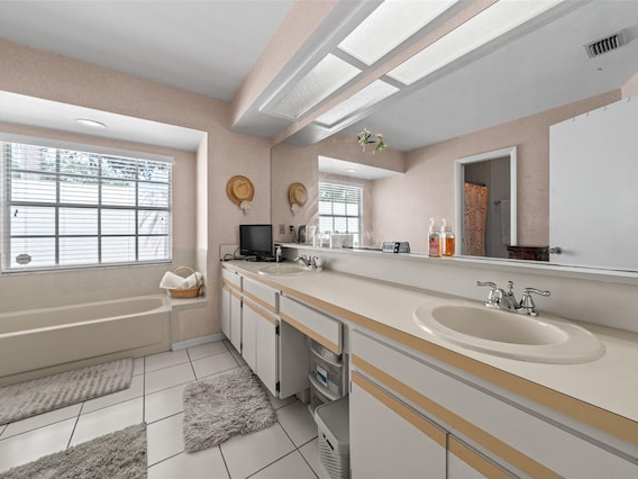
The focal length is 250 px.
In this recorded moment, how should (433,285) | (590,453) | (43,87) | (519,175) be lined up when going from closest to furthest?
(590,453) < (519,175) < (433,285) < (43,87)

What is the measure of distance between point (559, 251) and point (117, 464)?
2.30 meters

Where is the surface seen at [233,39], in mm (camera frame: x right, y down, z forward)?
(-672, -1565, 1938)

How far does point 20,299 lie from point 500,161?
13.8 ft

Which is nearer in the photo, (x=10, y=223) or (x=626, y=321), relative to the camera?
(x=626, y=321)

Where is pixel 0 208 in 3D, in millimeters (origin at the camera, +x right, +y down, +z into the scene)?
(-3137, -306, 2450)

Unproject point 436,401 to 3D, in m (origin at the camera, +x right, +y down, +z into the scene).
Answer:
(0.33, 0.46, 0.69)

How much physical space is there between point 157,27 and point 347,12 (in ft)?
4.96

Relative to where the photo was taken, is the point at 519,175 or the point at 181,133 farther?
the point at 181,133

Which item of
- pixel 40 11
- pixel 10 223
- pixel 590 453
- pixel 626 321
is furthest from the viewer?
pixel 10 223

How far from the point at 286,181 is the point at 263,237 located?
708 mm

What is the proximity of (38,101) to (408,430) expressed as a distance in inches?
133

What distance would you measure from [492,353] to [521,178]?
737mm

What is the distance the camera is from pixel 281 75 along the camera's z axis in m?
1.79

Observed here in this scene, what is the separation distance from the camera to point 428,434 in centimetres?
71

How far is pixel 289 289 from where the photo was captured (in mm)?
1442

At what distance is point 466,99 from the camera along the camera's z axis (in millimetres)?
1219

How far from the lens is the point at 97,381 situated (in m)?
2.01

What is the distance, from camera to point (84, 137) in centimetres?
276

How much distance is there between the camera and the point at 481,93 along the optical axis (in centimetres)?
116

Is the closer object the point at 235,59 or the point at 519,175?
the point at 519,175

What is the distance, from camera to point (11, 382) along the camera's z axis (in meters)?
1.97

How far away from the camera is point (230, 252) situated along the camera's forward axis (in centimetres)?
287
